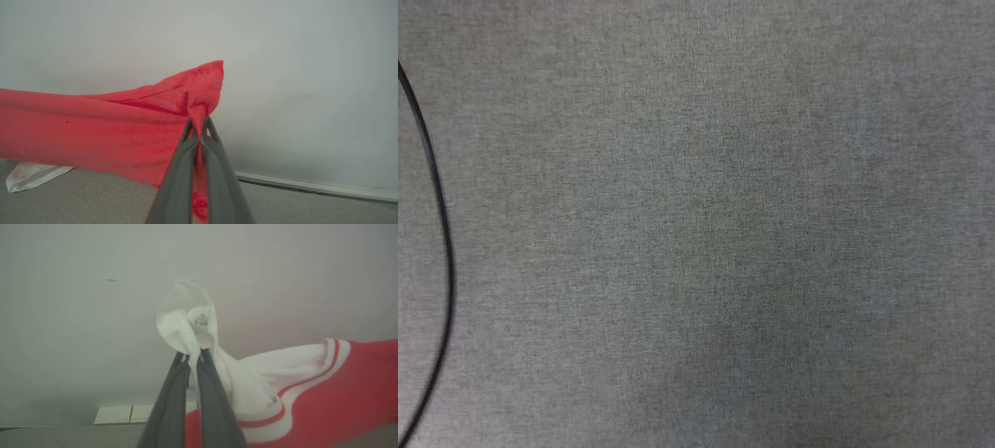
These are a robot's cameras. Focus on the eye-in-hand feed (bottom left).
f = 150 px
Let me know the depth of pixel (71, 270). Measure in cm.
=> Around 22.7 centimeters.
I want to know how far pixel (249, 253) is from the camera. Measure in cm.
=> Approximately 21.1 centimeters.
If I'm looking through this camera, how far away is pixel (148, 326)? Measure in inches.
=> 11.2 inches.
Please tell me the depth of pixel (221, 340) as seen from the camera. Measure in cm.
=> 30.0 centimeters or so.
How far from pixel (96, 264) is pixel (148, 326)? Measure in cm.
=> Looks like 12.3 centimeters.
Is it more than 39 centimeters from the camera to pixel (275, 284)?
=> no
